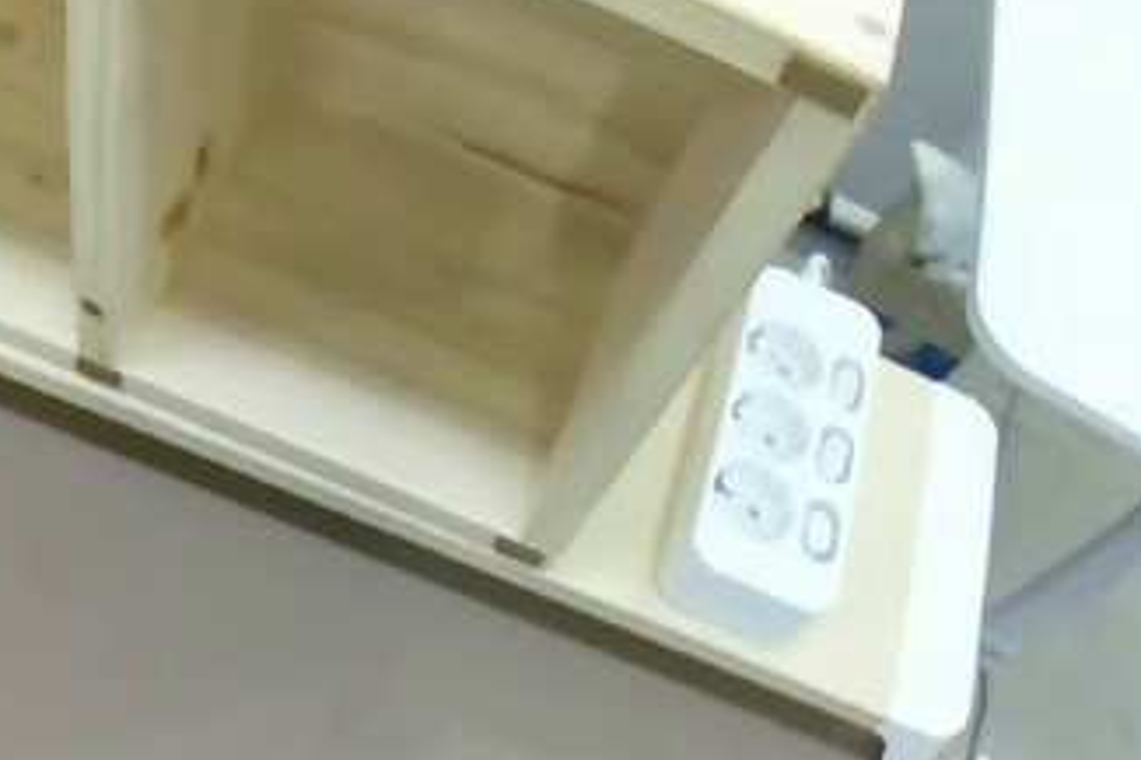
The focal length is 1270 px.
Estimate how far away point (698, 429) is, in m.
0.57
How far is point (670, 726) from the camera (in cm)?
57.0
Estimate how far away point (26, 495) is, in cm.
54.2
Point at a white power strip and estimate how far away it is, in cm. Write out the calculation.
Position in the image: (778, 453)
Opposite edges: (694, 436), (858, 476)
Size in pixels = sqrt((858 - 694)^2 + (476 - 436)^2) = 169 px
Real size: about 7.5 cm
Depth = focal length * real size / size in pixels = 1270 * 7.5 / 169 = 56.4 cm
